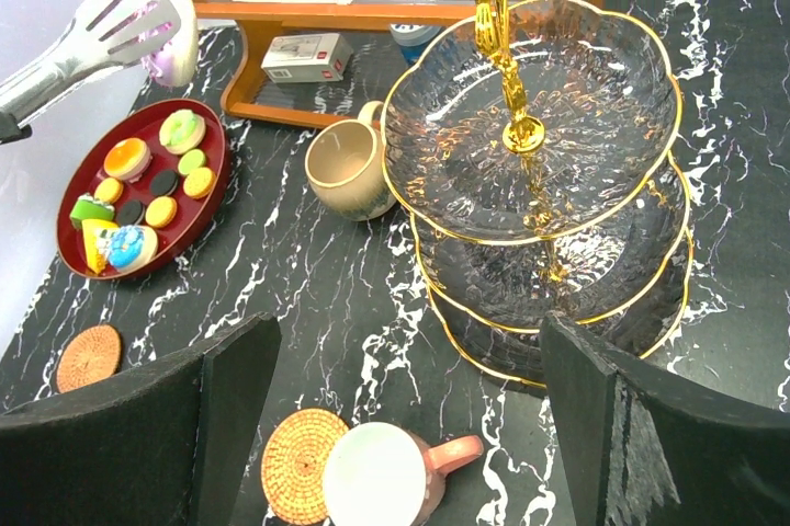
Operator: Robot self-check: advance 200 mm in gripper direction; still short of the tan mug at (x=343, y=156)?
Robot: Yes.
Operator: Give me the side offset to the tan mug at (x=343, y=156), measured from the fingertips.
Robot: 3.3 in left.
